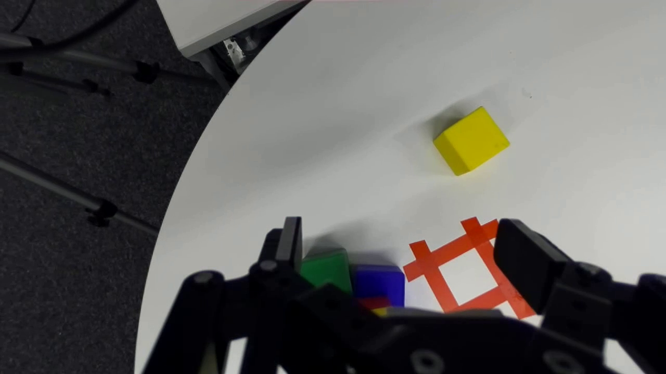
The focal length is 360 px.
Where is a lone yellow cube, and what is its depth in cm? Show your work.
Position in the image: (473, 141)
Edges: (444, 159), (497, 124)
Size in the image = √((497 - 444)² + (159 - 124)²) = 64 px
True size ≈ 6.5 cm
Depth = focal length · true size / size in the image = 360 · 6.5 / 64 = 36.6 cm
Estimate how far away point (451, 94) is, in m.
0.42
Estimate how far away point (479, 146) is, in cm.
36.1
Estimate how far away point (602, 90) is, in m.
0.40
